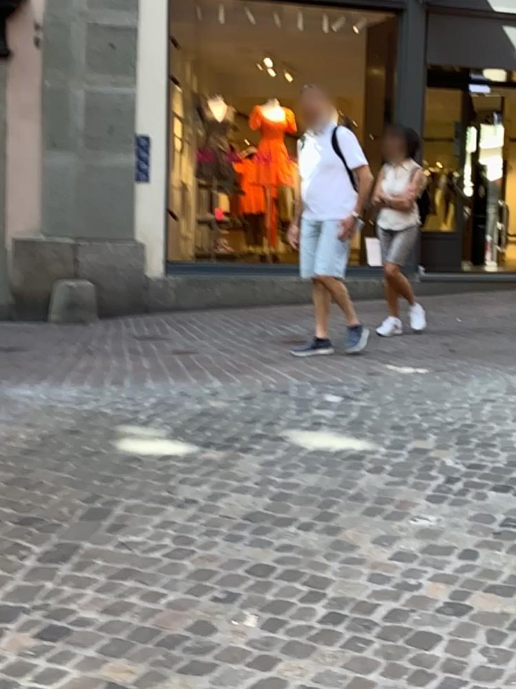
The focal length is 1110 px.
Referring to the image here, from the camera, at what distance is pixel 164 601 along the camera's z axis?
10.9ft

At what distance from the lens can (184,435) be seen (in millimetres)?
4989

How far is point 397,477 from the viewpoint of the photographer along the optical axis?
437 centimetres

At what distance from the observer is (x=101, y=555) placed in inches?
146

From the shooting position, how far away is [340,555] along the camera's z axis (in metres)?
3.63

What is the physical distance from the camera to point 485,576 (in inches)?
134
